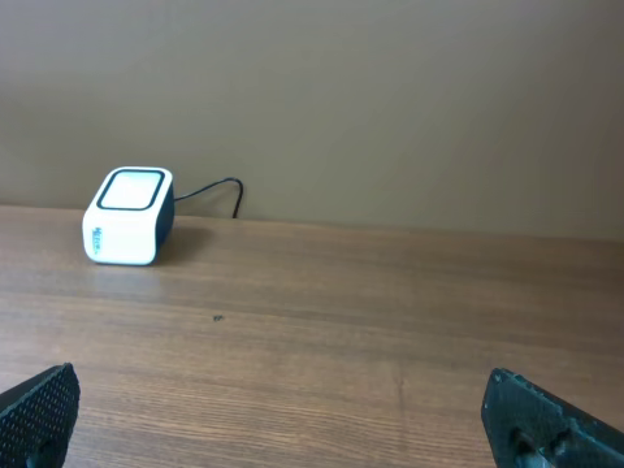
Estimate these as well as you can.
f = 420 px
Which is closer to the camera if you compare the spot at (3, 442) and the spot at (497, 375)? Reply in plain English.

Closer: the spot at (3, 442)

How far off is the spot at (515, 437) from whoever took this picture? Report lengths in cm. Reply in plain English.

The camera is 9 cm from the spot at (515, 437).

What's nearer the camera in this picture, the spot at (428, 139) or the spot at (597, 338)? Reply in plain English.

Looks like the spot at (597, 338).

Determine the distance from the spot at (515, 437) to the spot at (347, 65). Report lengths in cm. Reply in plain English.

Best guess: 52 cm.

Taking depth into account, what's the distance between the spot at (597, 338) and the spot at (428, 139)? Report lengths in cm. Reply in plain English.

Looks like 30 cm.

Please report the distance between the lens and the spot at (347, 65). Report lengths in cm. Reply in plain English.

Depth: 54 cm.

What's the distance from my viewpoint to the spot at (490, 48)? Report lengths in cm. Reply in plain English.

Close to 53 cm.

